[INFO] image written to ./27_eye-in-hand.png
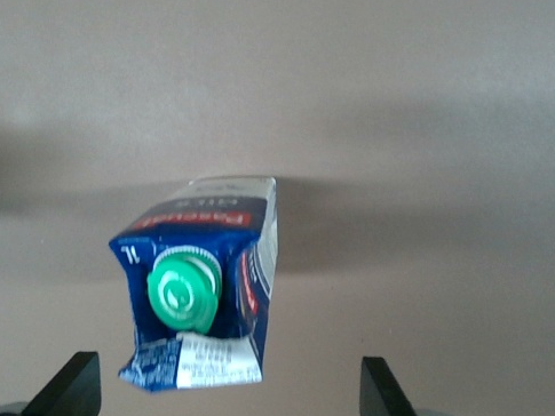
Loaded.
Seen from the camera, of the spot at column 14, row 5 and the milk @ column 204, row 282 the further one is the spot at column 14, row 5.
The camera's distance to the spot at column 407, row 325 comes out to 40cm.
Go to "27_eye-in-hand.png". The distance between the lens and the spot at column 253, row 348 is 19cm.
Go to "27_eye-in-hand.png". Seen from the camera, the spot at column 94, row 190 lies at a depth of 38cm.
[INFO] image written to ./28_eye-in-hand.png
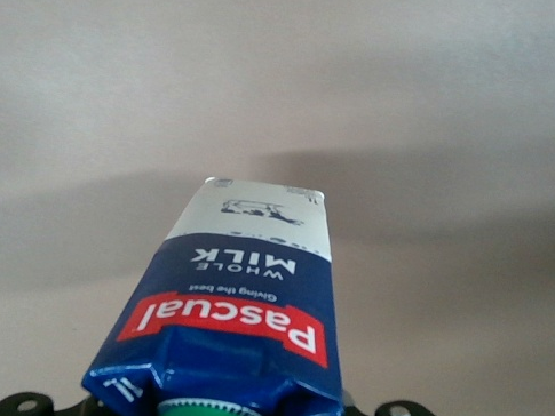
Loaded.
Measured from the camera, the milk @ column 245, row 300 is 13cm away.
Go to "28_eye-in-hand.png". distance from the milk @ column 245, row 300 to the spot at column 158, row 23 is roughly 30cm
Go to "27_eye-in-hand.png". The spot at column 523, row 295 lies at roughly 40cm from the camera.
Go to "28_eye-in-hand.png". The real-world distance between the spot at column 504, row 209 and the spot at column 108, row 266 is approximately 37cm.
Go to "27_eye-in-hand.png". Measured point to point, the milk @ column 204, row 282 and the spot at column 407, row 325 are 28cm apart.
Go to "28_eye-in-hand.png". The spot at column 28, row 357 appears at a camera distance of 43cm.
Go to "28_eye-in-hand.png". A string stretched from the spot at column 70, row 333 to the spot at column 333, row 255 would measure 27cm.
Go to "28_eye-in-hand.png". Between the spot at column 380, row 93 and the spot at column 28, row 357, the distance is 42cm.
